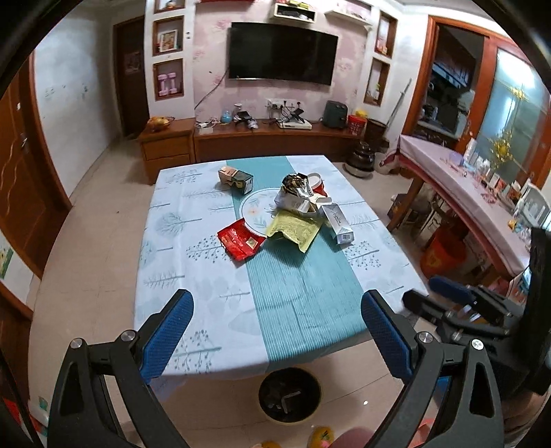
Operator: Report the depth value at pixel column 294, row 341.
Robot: 33.2 centimeters
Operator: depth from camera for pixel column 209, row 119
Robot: 184.7 centimeters
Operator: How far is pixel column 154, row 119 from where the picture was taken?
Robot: 134.6 centimeters
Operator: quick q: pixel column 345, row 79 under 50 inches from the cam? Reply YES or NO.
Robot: NO
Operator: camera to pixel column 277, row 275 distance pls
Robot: 42.2 centimeters
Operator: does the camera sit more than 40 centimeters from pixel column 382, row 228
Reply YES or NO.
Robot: YES
